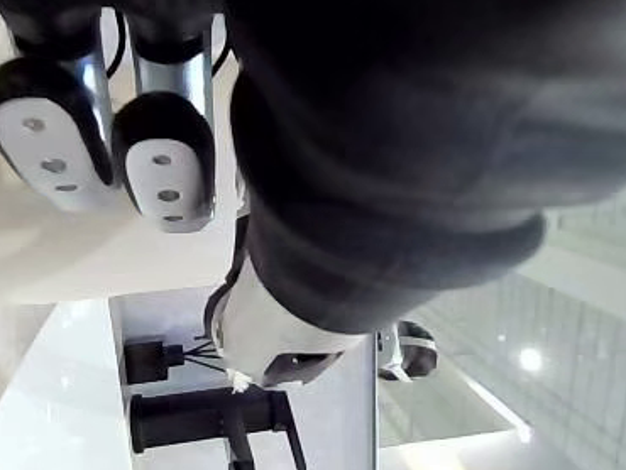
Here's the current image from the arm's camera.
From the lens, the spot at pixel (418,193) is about 7.8 cm away.
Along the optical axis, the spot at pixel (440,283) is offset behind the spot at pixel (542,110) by 2.8 cm.
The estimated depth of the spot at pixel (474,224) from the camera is 8.3 cm.
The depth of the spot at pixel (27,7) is 7.5 cm.
